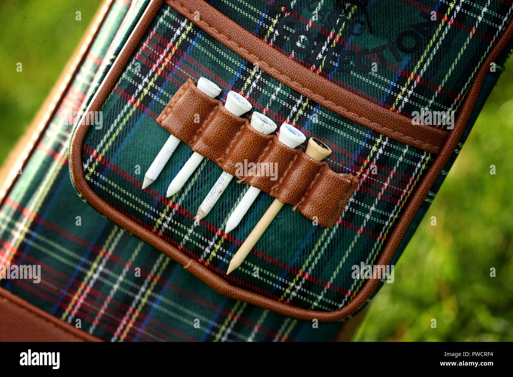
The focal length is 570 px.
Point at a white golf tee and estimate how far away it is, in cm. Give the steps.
Pixel: (252, 192)
Opposite edges: (225, 232), (295, 129)
Size in the image = √((295 - 225)² + (232 - 129)²) = 125 px
Actual size ≈ 6.6 cm
Depth = focal length · actual size / size in the image = 570 · 6.6 / 125 = 30.1 cm
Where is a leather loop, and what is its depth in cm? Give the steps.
Pixel: (257, 155)
Opposite edges: (167, 103), (345, 206)
Size in the image = √((345 - 167)² + (206 - 103)²) = 206 px
Actual size ≈ 10.8 cm
Depth = focal length · actual size / size in the image = 570 · 10.8 / 206 = 29.9 cm
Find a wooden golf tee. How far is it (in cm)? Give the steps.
Pixel: (274, 208)
Opposite edges: (227, 273), (322, 142)
Size in the image = √((322 - 227)² + (273 - 142)²) = 162 px
Actual size ≈ 8.7 cm
Depth = focal length · actual size / size in the image = 570 · 8.7 / 162 = 30.6 cm
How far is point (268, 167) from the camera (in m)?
0.298
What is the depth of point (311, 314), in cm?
31.9
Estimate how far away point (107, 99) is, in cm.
30.5
